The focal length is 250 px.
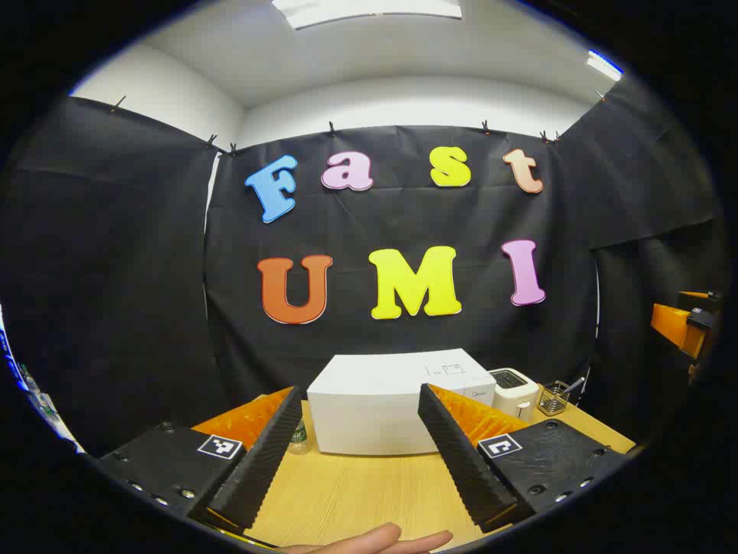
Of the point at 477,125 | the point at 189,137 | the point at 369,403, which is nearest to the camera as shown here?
the point at 369,403

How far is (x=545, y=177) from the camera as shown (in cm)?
87.9

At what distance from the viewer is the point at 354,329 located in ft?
2.825

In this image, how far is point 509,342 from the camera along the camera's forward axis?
31.59 inches

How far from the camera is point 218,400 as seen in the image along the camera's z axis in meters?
0.766

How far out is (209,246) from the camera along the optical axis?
868 mm

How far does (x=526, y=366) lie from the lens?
778 millimetres

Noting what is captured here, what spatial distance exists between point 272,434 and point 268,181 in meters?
1.096

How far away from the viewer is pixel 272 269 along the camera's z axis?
2.912ft

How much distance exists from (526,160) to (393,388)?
124.8cm

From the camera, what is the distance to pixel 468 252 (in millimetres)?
876

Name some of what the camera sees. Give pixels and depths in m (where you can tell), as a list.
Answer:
- white microwave oven [382,408]: 0.405 m
- wooden table [352,493]

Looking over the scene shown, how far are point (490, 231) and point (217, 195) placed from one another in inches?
46.74

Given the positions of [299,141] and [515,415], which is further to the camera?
[299,141]

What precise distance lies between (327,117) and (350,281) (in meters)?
0.970

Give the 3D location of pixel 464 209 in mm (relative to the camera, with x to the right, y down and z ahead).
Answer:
(385, -307, 901)

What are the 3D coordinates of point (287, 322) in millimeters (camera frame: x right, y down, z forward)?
(-300, 192, 861)

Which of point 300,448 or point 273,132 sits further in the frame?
point 273,132
